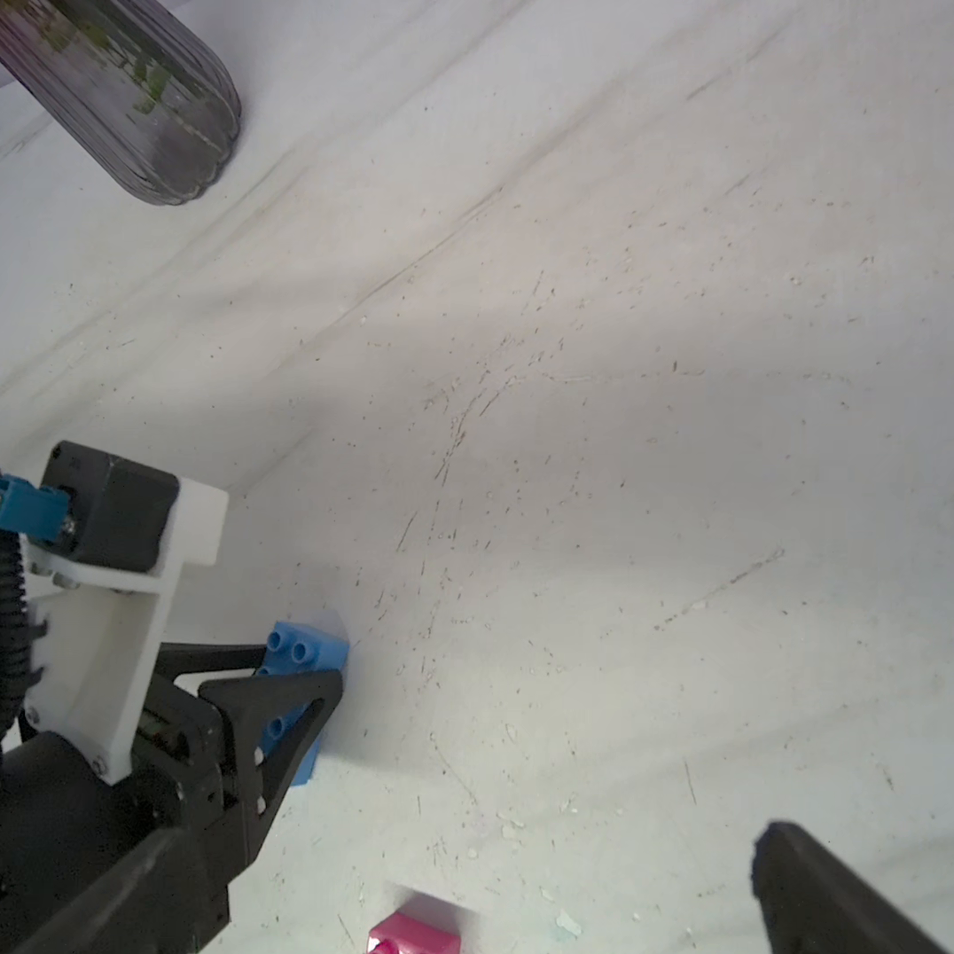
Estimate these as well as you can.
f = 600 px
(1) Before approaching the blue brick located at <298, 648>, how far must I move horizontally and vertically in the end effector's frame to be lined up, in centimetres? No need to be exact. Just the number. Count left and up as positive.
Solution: 8, -9
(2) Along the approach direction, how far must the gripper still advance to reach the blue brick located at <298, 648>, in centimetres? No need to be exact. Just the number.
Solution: 16
